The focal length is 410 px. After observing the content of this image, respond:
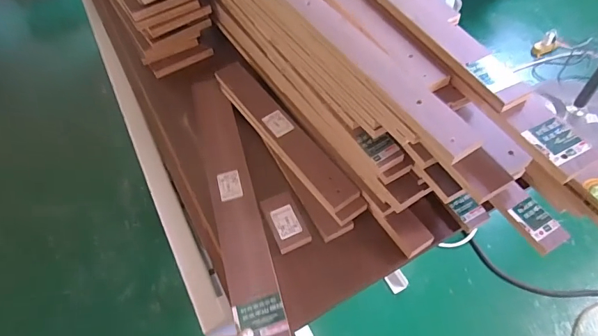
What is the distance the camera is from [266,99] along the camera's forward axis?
864mm

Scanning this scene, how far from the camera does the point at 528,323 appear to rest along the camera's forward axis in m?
1.360

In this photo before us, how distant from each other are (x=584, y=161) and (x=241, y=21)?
0.720m

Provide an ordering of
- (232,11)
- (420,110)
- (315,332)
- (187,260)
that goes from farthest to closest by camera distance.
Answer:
(315,332), (232,11), (187,260), (420,110)

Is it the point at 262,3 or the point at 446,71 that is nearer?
the point at 446,71

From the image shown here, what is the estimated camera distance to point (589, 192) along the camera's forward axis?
62.5 centimetres

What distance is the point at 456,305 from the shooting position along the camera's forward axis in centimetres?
140.8

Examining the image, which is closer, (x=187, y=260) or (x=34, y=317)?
(x=187, y=260)

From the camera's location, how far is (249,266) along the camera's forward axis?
693 millimetres

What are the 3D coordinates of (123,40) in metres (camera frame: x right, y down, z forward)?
(-0.460, -0.335, 1.113)

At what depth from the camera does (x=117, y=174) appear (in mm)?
1697

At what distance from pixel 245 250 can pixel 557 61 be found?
2324 mm

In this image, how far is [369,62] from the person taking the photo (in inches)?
22.06

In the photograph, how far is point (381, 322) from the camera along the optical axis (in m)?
1.370

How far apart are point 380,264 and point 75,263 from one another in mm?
1257

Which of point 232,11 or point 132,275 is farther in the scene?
point 132,275

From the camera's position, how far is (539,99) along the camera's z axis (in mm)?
2024

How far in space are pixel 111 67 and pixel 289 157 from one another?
1.977 ft

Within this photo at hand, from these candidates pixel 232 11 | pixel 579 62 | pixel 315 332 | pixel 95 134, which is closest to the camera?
pixel 232 11

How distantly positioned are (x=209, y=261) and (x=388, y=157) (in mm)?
370

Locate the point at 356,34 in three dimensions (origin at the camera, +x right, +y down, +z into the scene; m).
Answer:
(0.085, -0.193, 0.592)

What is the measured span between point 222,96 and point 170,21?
0.739ft

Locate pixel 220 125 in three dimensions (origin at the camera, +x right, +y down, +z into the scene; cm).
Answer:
(-16.7, -9.1, 89.0)
